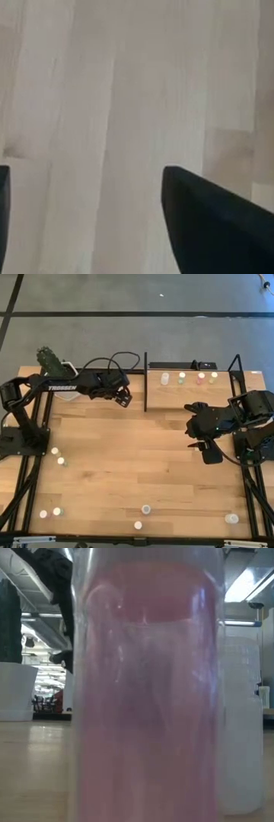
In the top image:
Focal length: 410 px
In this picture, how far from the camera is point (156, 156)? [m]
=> Approximately 0.405m.
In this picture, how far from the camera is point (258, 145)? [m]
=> Approximately 0.429m.
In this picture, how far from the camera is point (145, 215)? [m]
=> Approximately 0.395m.
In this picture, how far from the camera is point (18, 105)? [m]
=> Approximately 0.382m.
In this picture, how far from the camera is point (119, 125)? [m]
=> Approximately 0.402m.
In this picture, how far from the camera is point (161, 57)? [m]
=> Approximately 0.421m.
